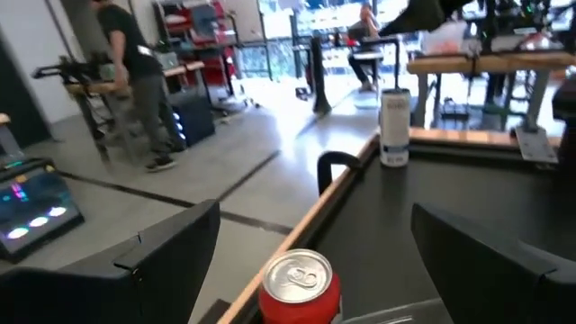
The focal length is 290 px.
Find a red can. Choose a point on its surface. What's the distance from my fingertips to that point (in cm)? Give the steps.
Where the fingertips would meet: at (318, 216), depth ≈ 11.0 cm
Red can: at (299, 286), depth ≈ 21.8 cm
Forward = object depth - fingertip depth = 21.8 - 11.0 = 10.8 cm
Right of the fingertips ≈ -0.4 cm
Down from the fingertips ≈ 7.2 cm
Distance = √(forward² + right² + down²) = √(10.8² + (-0.4)² + 7.2²) = 13.0 cm
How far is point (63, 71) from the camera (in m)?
2.802
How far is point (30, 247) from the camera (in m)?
1.838
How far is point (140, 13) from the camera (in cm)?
354.2
